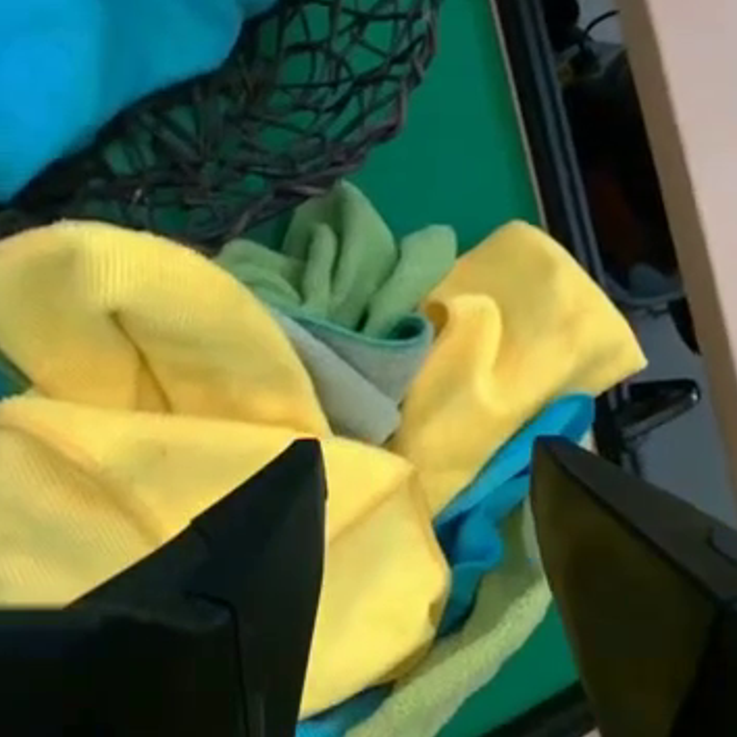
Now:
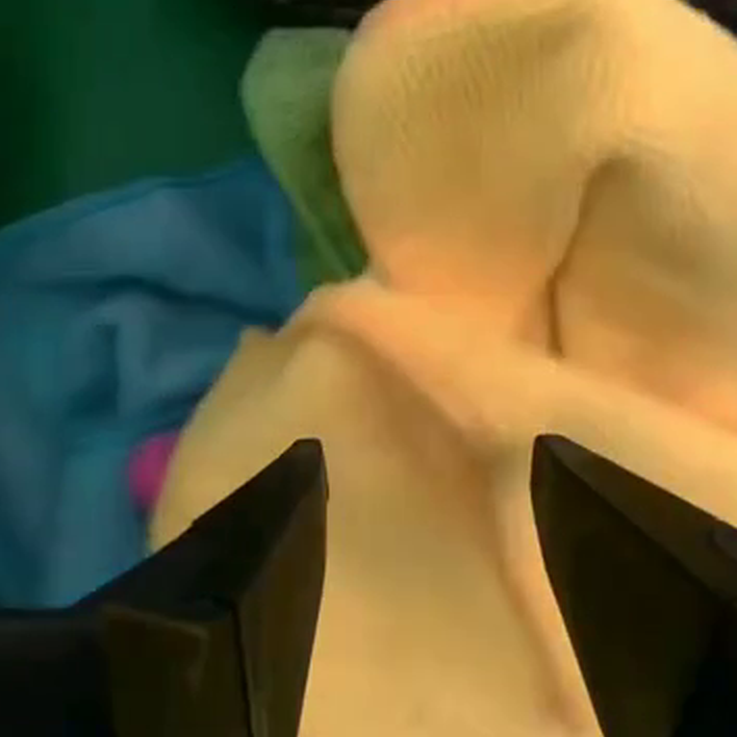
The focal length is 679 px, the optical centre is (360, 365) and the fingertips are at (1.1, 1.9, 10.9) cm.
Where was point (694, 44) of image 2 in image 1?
[131, 252]
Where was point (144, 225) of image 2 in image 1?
out of view
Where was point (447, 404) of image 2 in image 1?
[71, 453]
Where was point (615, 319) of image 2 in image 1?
[185, 378]
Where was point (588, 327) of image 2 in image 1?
[176, 385]
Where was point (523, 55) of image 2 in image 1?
[54, 270]
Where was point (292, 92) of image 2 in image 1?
out of view
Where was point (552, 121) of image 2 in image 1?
[78, 299]
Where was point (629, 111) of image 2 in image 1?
[107, 289]
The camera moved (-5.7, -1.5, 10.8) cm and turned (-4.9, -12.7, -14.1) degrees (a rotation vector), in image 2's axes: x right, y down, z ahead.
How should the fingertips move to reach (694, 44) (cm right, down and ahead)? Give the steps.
Same point in image 1: (131, 252)
Lens distortion: small
With the camera's turn undone = (131, 252) rotated by (4.9, 12.7, 14.1) degrees = (325, 164)
Parallax in x = 325 − 694 = -369 px
Pixels from centre = 325 − 360 = -35 px
Depth = (focal length × move right − pixels from centre × move ahead) / parallax = (679 × (-5.7) − (-35) × 10.8) / (-369) = (-3870.3 − (-378)) / (-369) = -3492.3 / (-369) = 9.5 cm
Right of the camera = (x − centre x) × depth / focal length = (694 − 360) × 9.5 / 679 = 4.7 cm
Down from the camera = (y − centre y) × depth / focal length = (44 − 365) × 9.5 / 679 = -4.5 cm
From the fingertips = (right, down, depth) − fingertips = (4.7, -4.5, 9.5) − (1.1, 1.9, 10.9) = (3.6, -6.4, -1.4) cm
Is that point where the fingertips would close? no
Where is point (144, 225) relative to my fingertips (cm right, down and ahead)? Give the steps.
Same point in image 1: out of view, so can't triangulate
Depth by eye ≈ 18.0 cm
Right of the camera = (x − centre x) × depth / focal length = (144 − 360) × 18.0 / 679 = -5.7 cm
Down from the camera = (y − centre y) × depth / focal length = (225 − 365) × 18.0 / 679 = -3.7 cm
From the fingertips = (right, down, depth) − fingertips = (-5.7, -3.7, 18.0) − (1.1, 1.9, 10.9) = (-6.8, -5.6, 7.1) cm
Is that point where the fingertips would close? no
